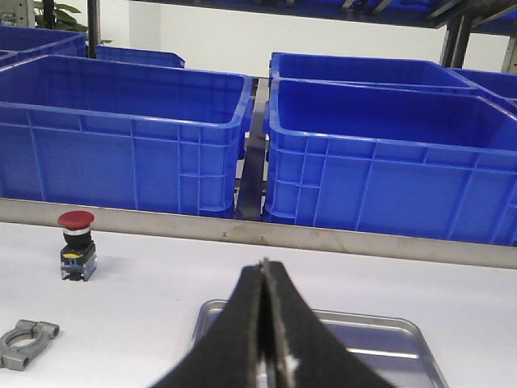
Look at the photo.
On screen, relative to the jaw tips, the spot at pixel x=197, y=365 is lower.
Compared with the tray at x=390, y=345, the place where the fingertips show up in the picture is higher.
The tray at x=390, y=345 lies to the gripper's right.
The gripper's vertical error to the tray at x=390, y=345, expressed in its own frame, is 223 millimetres down.
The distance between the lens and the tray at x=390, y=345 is 405 millimetres.
